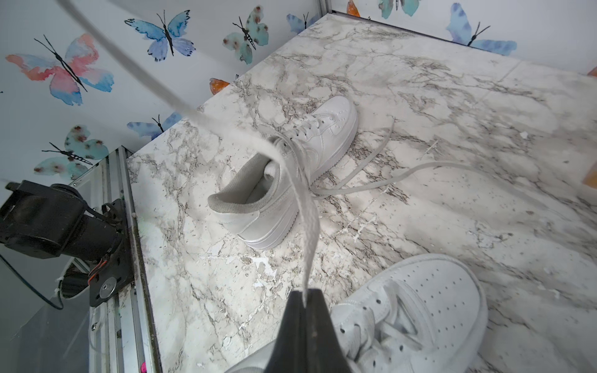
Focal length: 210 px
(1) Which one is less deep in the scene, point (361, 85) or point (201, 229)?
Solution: point (201, 229)
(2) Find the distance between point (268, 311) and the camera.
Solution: approximately 266 millimeters
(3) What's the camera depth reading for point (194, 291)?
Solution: approximately 308 millimeters
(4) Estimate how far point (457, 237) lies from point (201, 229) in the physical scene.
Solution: approximately 375 millimeters
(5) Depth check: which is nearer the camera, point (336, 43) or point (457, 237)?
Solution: point (457, 237)
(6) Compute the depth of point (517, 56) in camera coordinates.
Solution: approximately 372 millimeters
